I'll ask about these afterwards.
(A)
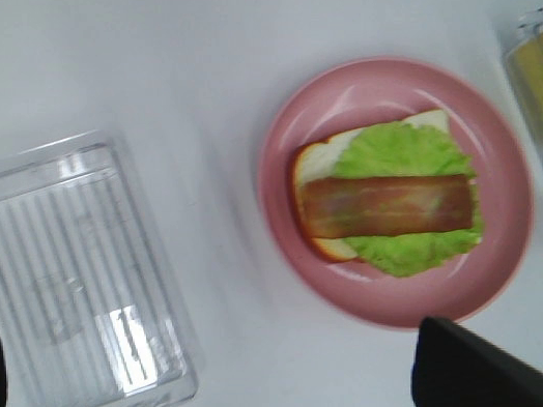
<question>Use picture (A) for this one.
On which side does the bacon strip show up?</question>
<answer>Right</answer>
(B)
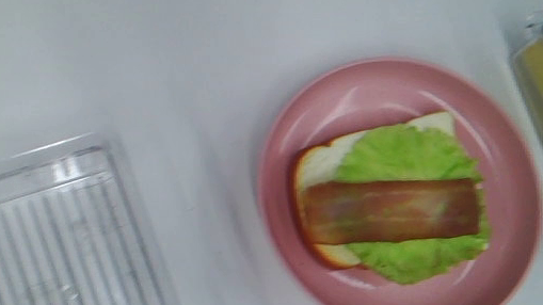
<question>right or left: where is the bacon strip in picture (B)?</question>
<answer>Right</answer>
